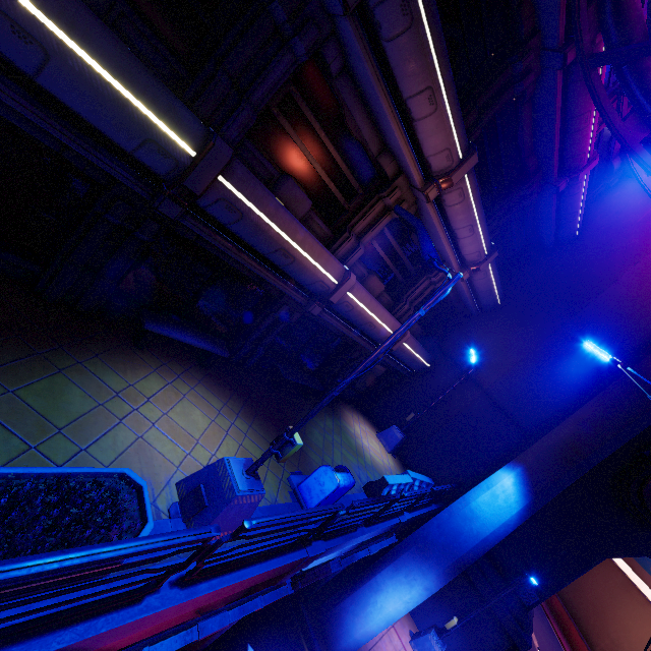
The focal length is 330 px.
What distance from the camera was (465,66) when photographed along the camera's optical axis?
8469 mm

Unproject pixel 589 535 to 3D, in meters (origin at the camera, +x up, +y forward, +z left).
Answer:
(-8.53, 13.22, -10.72)

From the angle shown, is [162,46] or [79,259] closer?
[162,46]

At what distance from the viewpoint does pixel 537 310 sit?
1555 centimetres

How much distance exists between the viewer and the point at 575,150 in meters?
11.2

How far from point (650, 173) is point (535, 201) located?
5.57m

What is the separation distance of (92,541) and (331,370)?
11095 millimetres

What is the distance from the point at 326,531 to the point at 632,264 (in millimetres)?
16737

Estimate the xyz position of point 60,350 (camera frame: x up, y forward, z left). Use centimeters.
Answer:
(-46, 595, 485)

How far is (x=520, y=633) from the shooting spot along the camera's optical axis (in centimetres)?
1279

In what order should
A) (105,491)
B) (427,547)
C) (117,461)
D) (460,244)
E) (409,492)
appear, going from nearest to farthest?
(105,491), (117,461), (409,492), (427,547), (460,244)

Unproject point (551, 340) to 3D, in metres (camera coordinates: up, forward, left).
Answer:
(-0.68, 14.94, -10.39)

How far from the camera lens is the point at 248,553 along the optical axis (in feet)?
17.5

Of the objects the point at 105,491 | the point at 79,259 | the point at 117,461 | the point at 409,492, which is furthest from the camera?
the point at 409,492

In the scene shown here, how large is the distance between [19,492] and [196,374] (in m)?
5.32

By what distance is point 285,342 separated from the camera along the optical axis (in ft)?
39.7

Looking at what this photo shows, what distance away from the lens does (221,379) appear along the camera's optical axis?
9.30m

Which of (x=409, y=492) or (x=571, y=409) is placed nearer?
(x=409, y=492)

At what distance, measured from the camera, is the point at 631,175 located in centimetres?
1527

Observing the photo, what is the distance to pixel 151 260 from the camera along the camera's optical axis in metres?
7.70

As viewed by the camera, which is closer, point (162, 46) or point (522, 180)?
point (162, 46)

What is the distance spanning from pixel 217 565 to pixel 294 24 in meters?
8.93

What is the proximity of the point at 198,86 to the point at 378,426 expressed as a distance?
53.1 feet
